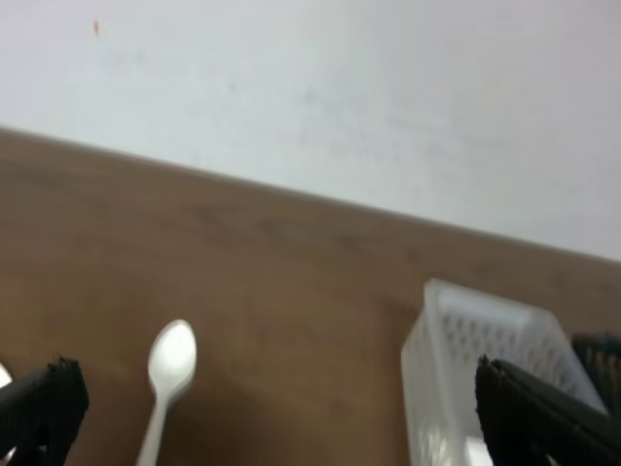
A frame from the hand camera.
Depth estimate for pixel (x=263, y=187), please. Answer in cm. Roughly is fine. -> Pixel (x=263, y=187) has a depth from the camera of 62 centimetres.
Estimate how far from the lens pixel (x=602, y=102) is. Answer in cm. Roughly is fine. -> Pixel (x=602, y=102) sits 57 centimetres from the camera.
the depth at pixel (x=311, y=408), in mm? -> In camera coordinates, pixel (x=311, y=408) has a depth of 361 millimetres.
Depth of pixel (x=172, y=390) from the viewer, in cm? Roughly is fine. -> The distance from the camera to pixel (x=172, y=390) is 33 centimetres.
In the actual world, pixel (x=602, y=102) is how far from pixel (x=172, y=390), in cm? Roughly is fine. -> Pixel (x=172, y=390) lies at a distance from pixel (x=602, y=102) of about 62 centimetres.
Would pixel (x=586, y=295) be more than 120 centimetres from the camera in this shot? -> No
